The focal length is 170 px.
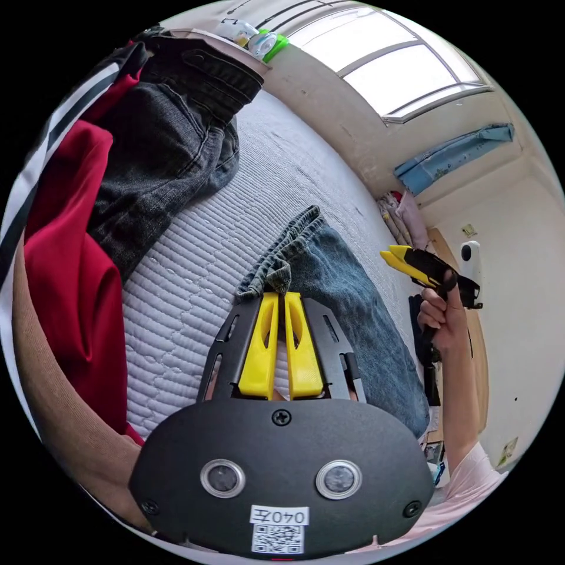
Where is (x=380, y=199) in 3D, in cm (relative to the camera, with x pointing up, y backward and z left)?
(96.8, -148.8, -105.9)

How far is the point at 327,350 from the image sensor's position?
0.252ft

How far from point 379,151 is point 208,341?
202.6 cm

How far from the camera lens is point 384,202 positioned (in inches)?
55.17

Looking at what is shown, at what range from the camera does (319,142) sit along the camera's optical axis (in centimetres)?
91.2

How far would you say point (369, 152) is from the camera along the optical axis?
119.0cm

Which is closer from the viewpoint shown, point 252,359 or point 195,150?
point 252,359

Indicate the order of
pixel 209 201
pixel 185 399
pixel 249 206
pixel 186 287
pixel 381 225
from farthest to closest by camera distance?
1. pixel 381 225
2. pixel 249 206
3. pixel 209 201
4. pixel 186 287
5. pixel 185 399

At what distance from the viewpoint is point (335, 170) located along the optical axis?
30.23 inches

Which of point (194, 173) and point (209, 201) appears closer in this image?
point (194, 173)

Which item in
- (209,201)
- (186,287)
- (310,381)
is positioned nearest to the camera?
(310,381)

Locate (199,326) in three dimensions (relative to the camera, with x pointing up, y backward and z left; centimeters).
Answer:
(-3.2, -12.2, 6.9)

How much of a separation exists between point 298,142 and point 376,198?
143.5 centimetres

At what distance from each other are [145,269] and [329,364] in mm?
147

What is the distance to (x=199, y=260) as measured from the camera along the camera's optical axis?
0.464 feet

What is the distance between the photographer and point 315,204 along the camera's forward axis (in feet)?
1.207

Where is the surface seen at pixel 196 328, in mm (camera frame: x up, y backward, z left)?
(-33, -120, 70)

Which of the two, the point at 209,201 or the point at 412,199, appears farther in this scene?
the point at 412,199

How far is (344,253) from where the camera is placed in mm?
331

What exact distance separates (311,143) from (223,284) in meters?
1.007

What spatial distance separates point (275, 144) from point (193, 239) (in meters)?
0.449

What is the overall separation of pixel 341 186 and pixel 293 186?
505 mm

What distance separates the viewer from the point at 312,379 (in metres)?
0.065
